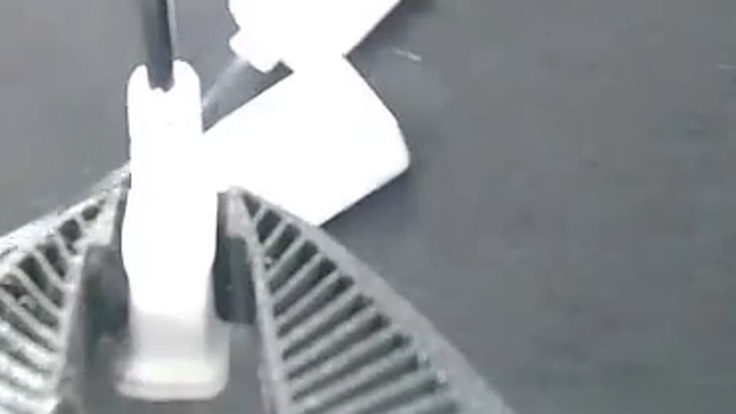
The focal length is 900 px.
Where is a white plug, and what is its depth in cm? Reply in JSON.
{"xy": [176, 353], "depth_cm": 12.1}
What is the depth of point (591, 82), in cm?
22.3
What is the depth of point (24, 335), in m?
0.10
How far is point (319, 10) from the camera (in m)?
0.24
